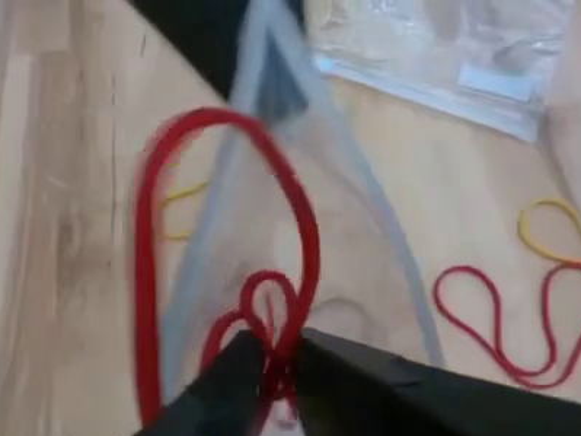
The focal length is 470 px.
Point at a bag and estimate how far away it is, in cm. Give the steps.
Pixel: (462, 56)
Edge pixels: (322, 70), (554, 70)
Size in the image = 554 − 322 = 232 px
Actual size ≈ 15.9 cm
Distance from the camera = focal length × actual size / size in the image = 470 × 15.9 / 232 = 32.2 cm
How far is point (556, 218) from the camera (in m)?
0.28
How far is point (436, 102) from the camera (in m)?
0.31
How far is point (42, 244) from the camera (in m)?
0.28
